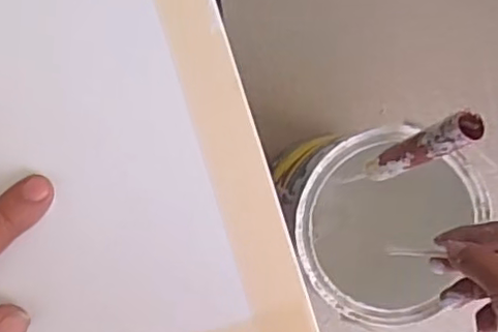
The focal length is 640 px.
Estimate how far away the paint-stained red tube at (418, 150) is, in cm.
50.6
